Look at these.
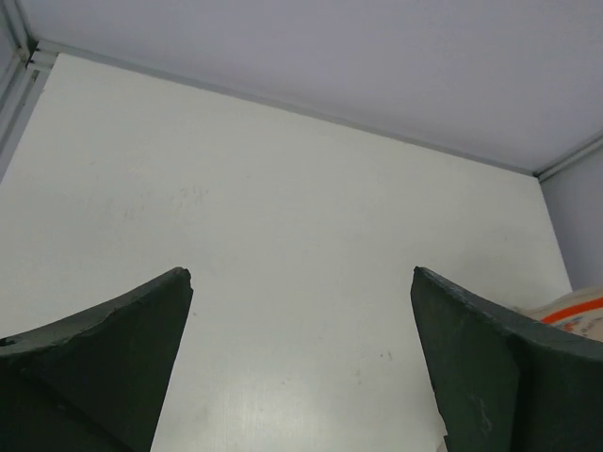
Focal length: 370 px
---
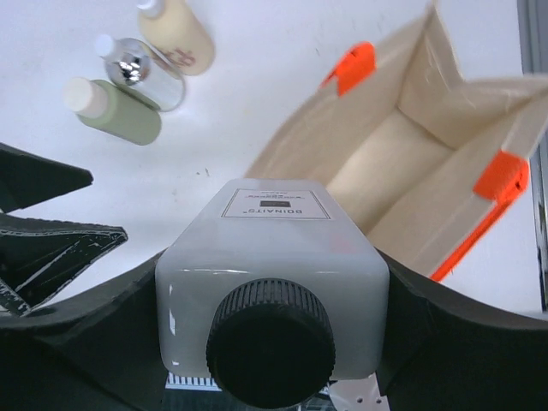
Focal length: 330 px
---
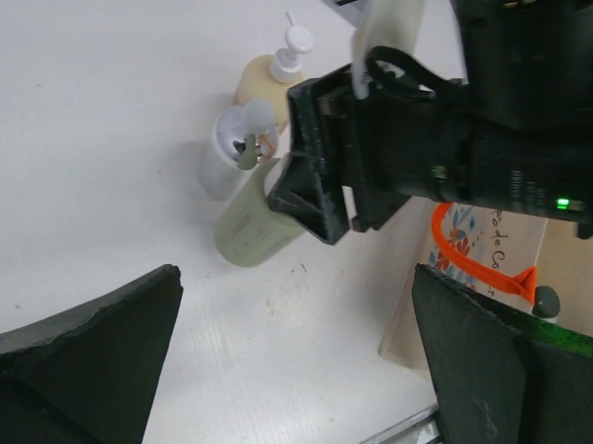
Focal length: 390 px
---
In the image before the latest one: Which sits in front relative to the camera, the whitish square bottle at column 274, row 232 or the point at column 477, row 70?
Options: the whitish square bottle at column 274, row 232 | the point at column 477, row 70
the whitish square bottle at column 274, row 232
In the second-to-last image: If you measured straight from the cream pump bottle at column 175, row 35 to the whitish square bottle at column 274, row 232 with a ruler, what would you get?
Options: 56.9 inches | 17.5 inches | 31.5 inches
17.5 inches
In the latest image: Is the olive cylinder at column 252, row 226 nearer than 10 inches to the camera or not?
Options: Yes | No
No
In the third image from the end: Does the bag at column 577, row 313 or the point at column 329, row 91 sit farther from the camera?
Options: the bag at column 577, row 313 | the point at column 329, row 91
the point at column 329, row 91
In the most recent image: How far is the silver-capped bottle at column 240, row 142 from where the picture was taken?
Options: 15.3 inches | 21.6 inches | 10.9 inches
15.3 inches
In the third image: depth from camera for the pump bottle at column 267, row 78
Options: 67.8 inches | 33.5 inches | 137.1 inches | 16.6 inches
16.6 inches
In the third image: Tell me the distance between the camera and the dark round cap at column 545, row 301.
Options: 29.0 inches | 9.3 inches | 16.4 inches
16.4 inches
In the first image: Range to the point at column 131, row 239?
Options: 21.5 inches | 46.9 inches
21.5 inches
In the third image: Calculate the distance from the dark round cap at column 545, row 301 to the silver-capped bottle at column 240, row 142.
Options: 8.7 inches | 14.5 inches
14.5 inches
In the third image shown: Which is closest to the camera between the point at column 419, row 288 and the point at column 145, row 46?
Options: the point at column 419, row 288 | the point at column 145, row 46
the point at column 419, row 288
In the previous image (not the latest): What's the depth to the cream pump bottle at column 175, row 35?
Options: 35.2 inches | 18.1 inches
18.1 inches
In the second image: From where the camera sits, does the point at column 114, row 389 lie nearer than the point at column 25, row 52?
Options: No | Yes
Yes
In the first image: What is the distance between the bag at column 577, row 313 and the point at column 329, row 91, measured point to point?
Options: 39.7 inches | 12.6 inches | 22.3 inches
22.3 inches
